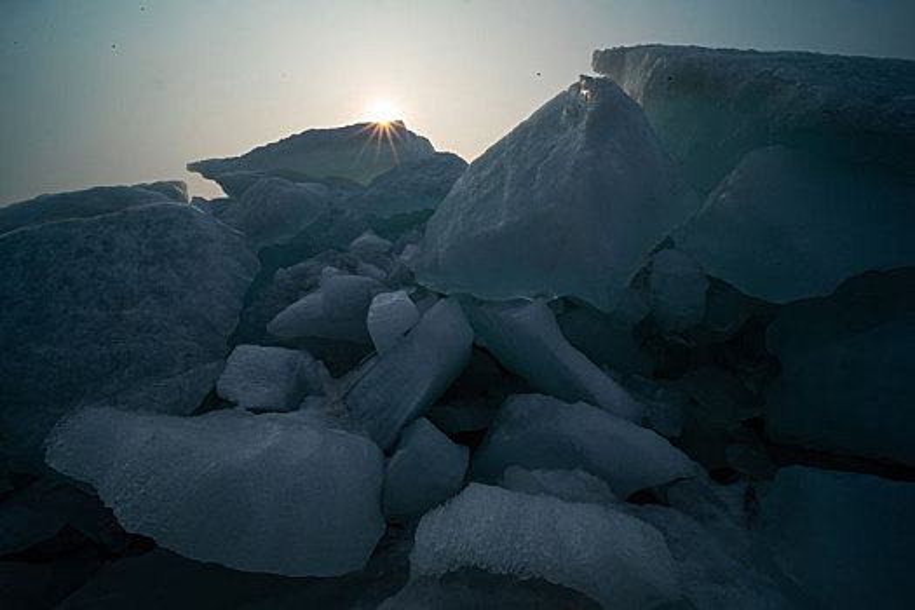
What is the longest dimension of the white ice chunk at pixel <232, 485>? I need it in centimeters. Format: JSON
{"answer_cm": 70.0}

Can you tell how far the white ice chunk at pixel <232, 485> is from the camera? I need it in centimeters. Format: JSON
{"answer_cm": 97.6}

